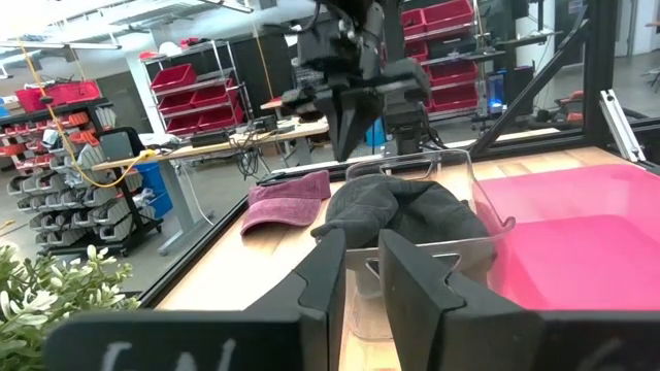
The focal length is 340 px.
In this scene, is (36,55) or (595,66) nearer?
(595,66)

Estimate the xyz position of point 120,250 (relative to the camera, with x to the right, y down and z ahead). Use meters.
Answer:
(-1.762, 0.514, 2.741)

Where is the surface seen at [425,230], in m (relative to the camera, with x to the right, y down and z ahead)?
(0.101, 0.045, 0.365)

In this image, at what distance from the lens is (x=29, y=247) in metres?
3.052

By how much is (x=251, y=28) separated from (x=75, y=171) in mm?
2821

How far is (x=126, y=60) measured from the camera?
14.769ft

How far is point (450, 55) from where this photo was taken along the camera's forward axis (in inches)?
137.49

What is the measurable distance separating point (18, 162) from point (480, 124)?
4.349 m

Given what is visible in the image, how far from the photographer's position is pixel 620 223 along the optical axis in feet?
1.326

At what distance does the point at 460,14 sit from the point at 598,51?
332.3cm

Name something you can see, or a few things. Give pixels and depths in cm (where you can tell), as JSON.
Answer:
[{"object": "clear bin", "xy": [465, 164]}, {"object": "dark hat", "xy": [401, 210], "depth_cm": 38.6}]

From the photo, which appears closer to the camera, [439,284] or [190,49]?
[439,284]

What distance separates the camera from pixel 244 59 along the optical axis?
171.04 inches

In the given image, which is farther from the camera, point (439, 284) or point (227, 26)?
point (227, 26)

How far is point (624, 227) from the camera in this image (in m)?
0.394

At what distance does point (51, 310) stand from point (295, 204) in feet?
1.584

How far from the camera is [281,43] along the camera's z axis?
425.1 centimetres

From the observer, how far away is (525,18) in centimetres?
329.3
